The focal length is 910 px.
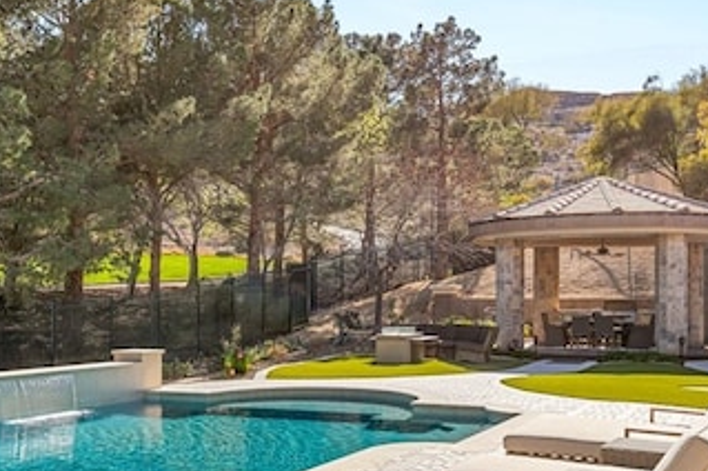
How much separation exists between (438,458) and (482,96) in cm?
2931

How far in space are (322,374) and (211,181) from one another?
1043 centimetres

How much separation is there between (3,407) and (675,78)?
42.9m

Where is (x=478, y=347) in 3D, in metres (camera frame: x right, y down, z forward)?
(2.79, 2.54, 20.66)

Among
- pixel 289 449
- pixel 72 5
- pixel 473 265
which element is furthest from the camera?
pixel 473 265

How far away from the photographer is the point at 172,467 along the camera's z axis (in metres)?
9.90

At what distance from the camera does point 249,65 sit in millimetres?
26632

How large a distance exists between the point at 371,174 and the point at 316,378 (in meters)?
16.9

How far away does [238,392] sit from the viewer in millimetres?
15093

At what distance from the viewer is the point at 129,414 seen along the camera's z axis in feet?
46.2

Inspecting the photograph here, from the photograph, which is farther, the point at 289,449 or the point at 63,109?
the point at 63,109

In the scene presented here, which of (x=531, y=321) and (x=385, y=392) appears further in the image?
(x=531, y=321)

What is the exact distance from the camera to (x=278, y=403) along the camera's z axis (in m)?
15.0

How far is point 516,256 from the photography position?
76.3 ft

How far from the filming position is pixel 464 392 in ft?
48.6

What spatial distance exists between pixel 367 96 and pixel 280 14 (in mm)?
4637

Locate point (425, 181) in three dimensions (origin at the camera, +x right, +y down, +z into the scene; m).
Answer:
(2.64, -2.02, 34.48)

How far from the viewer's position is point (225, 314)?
24.0m

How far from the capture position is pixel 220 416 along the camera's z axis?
13.9 m

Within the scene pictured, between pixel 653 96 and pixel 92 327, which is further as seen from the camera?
pixel 653 96

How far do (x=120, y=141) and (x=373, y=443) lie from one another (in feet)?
41.5

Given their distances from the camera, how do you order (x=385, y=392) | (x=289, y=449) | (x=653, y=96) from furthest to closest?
(x=653, y=96), (x=385, y=392), (x=289, y=449)

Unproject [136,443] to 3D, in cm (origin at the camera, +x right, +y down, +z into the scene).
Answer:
(-280, 267, 1154)
